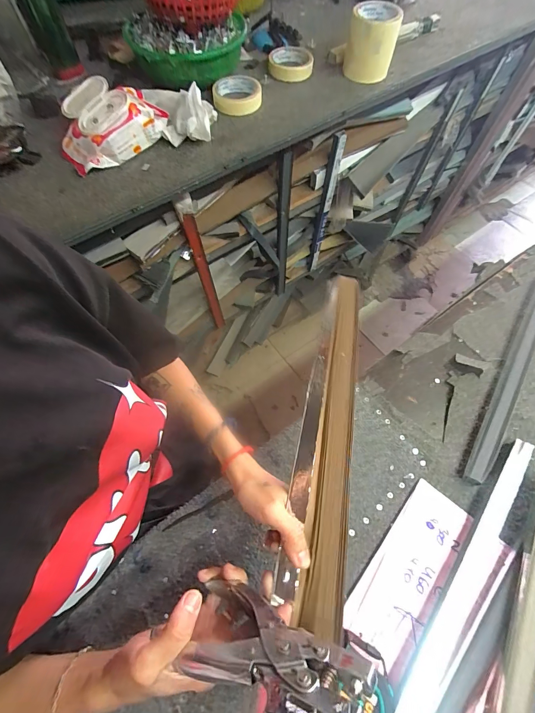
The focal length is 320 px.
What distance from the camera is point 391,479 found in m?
0.434

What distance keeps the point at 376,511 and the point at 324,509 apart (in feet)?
0.526

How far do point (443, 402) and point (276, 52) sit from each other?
0.740m

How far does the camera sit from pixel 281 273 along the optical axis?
105.4 cm

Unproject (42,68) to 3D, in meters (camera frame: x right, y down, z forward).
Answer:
(-0.426, -0.545, 0.614)

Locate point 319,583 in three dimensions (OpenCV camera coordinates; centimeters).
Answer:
(4.3, 18.9, 27.0)

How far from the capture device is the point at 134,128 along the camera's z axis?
1.690ft

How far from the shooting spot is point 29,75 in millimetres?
596

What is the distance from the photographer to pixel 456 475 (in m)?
0.435

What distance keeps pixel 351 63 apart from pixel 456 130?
0.622 meters

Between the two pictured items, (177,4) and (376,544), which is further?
(177,4)

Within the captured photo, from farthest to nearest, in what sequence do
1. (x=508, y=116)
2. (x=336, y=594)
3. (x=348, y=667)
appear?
1. (x=508, y=116)
2. (x=336, y=594)
3. (x=348, y=667)

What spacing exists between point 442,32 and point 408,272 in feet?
3.658

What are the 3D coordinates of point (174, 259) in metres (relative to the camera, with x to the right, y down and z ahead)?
(-0.214, -0.223, 0.746)

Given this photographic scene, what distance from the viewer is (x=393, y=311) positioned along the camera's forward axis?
165.8 centimetres

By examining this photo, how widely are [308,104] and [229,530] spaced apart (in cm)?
76.0

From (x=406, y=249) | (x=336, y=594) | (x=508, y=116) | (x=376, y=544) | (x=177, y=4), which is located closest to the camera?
(x=336, y=594)

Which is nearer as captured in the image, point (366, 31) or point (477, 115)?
point (366, 31)

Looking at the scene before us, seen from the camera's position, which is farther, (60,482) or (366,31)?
(366,31)

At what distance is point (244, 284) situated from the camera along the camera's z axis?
1.033m

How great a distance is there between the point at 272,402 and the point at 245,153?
1.070 m

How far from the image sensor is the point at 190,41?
1.822 ft

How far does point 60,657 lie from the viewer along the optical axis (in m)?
0.291
